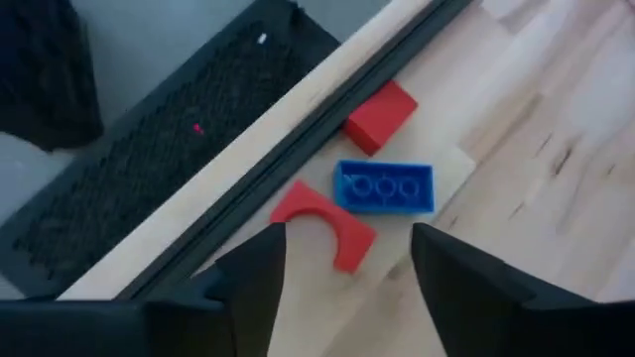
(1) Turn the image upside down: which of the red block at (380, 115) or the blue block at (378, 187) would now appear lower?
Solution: the red block
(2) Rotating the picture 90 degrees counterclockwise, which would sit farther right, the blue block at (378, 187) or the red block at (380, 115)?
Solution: the blue block
